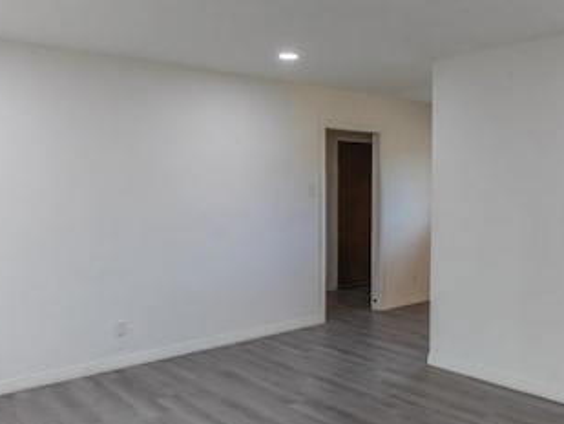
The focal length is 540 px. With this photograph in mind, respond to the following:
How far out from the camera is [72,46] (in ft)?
13.5

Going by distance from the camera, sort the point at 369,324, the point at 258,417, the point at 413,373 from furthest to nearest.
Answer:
1. the point at 369,324
2. the point at 413,373
3. the point at 258,417

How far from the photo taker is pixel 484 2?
9.26 ft

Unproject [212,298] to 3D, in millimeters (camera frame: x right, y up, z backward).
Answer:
(-589, -779, -4940)

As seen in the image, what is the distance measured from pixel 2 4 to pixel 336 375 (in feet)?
10.5

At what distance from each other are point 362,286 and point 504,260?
13.2 feet

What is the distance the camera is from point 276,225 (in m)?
5.31

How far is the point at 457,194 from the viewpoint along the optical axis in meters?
4.04

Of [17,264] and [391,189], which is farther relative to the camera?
[391,189]

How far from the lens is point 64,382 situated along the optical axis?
4.19m

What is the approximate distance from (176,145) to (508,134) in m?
2.71

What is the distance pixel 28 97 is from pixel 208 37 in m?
1.38

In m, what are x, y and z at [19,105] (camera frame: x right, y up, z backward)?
(-1.80, 0.75, -4.05)

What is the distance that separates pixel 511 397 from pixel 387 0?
2702mm

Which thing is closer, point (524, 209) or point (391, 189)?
point (524, 209)

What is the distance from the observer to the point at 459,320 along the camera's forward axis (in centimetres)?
404

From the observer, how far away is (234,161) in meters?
5.03

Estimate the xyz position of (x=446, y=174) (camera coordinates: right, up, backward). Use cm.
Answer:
(132, 30, -412)

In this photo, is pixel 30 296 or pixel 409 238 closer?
pixel 30 296

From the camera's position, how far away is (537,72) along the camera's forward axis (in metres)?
3.50

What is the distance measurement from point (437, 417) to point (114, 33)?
3245 millimetres

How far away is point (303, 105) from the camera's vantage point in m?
5.40

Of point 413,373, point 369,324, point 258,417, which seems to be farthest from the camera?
point 369,324
